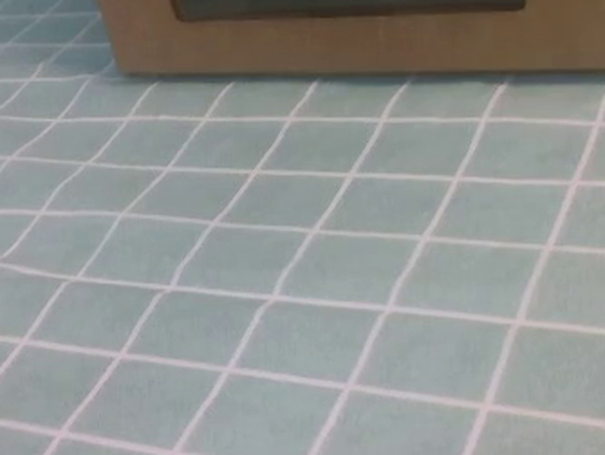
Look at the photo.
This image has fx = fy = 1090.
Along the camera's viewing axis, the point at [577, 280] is 378 mm out.
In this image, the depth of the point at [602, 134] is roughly 444 mm.
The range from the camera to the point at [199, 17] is 551 mm.
